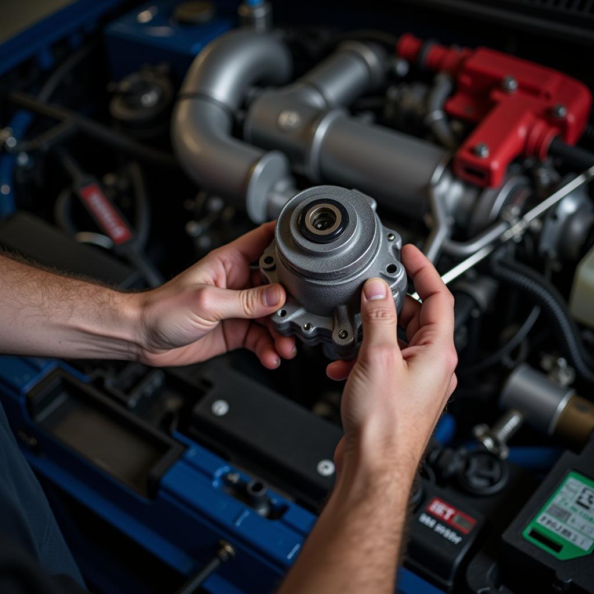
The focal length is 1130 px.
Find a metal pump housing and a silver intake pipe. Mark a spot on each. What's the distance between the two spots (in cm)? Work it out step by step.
Metal pump housing: at (330, 265), depth ≈ 86.0 cm
Silver intake pipe: at (218, 113), depth ≈ 120.0 cm
Gap across the image ≈ 20.3 cm
Depth gap = 120.0 - 86.0 = 34.0 cm
Total distance = √(gap across the image² + depth gap²) = √(20.3² + 34.0²) = 39.6 cm
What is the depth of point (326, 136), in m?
1.149
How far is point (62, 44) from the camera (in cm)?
144.0
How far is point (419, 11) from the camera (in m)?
1.294
